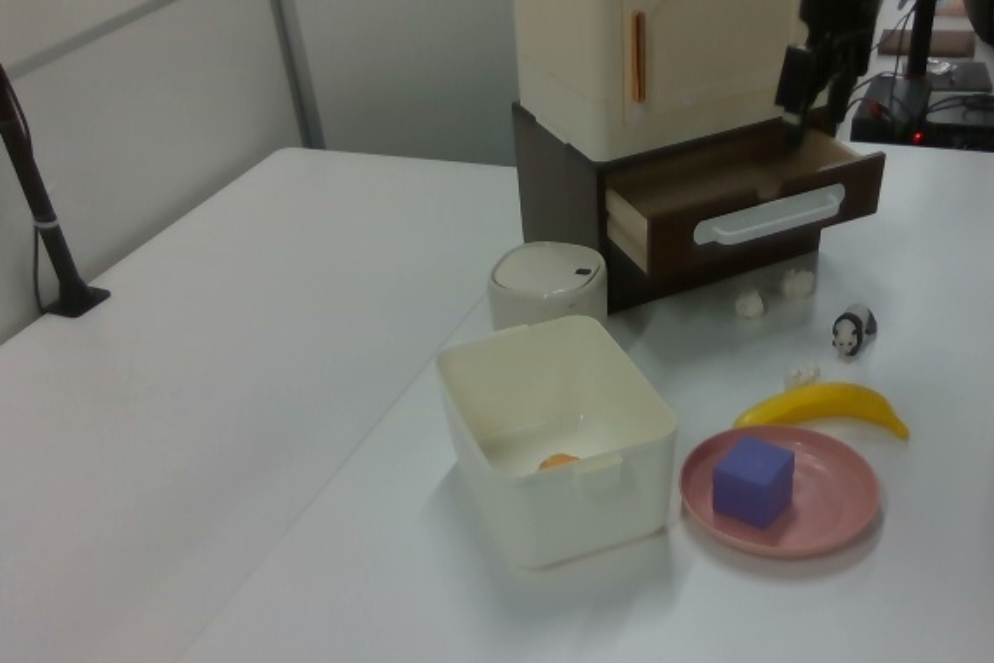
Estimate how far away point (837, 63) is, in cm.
104.2
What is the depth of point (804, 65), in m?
1.01
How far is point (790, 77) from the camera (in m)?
1.03
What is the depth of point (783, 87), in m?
1.03
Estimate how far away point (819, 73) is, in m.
1.05
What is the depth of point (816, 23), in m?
1.02
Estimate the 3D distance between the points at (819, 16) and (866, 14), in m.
0.04
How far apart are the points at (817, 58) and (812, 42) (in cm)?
1.6
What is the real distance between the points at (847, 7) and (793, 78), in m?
0.08
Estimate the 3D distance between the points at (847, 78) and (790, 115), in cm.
10.2
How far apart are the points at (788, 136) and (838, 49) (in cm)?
9.4
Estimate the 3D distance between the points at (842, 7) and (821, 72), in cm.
6.6
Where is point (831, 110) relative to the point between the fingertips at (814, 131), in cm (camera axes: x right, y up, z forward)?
2.4, 2.9, 2.4
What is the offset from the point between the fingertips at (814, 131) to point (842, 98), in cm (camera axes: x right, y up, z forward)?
3.2, 3.8, 1.0
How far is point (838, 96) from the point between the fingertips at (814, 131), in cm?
5.0
